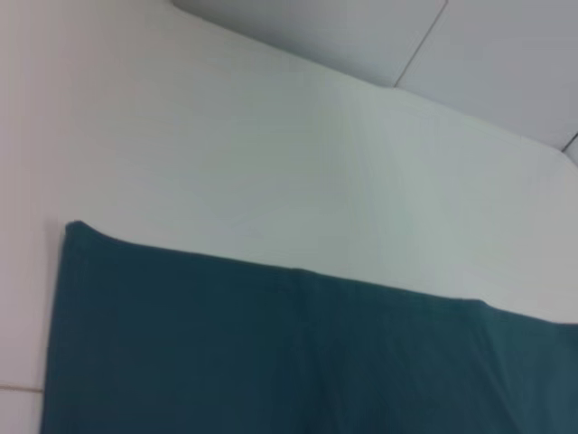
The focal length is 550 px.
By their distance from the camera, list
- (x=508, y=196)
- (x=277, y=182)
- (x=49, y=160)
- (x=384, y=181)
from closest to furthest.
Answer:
1. (x=49, y=160)
2. (x=277, y=182)
3. (x=384, y=181)
4. (x=508, y=196)

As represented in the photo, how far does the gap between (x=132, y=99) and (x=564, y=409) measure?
0.476 metres

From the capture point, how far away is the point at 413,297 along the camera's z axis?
49.3 centimetres

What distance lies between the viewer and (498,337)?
1.643 feet

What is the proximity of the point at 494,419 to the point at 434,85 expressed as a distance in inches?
23.22

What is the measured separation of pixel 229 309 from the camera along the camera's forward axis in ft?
1.277

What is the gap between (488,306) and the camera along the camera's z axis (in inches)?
20.77

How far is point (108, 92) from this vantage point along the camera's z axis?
52.5 centimetres

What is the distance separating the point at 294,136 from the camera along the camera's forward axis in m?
0.622

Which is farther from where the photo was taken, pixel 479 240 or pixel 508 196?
pixel 508 196

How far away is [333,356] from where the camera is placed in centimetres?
39.9

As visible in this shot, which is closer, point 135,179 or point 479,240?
point 135,179

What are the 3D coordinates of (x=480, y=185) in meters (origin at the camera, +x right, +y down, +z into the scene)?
(0.264, -0.047, 0.745)

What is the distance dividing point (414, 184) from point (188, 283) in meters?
0.365

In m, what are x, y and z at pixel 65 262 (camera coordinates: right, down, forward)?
(-0.141, 0.027, 0.359)

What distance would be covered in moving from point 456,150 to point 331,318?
464mm

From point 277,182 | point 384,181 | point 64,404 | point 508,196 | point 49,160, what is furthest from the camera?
point 508,196

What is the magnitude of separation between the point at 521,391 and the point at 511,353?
4.0cm

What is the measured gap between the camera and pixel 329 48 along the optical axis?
0.810 meters

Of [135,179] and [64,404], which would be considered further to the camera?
[135,179]

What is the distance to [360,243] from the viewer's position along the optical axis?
0.524 m

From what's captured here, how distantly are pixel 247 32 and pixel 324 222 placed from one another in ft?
1.242

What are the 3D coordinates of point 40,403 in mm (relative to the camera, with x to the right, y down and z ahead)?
(-127, 95, 289)
